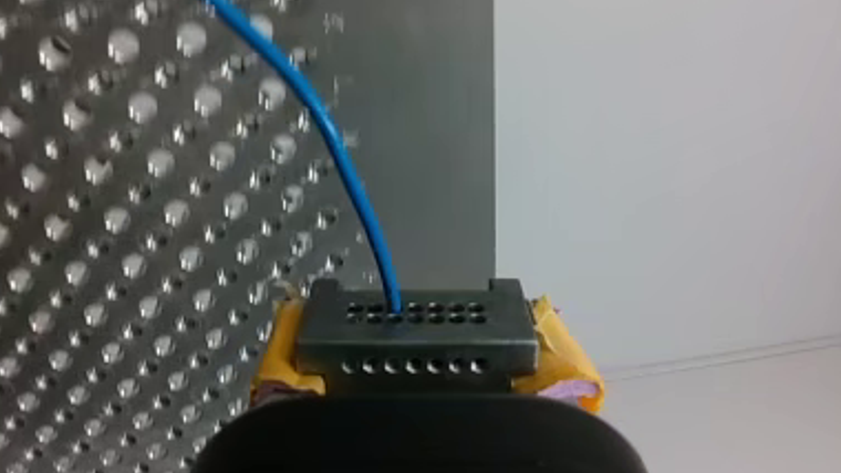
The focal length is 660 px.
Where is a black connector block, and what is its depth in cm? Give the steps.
Pixel: (454, 345)
Endpoints: (297, 335), (534, 335)
Span in pixels = 534 - 297 = 237 px
True span: about 3.9 cm
Depth = focal length * true span / span in pixels = 660 * 3.9 / 237 = 10.9 cm
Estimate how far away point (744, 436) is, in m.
1.128
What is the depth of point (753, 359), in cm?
126.0
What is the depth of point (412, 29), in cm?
20.6
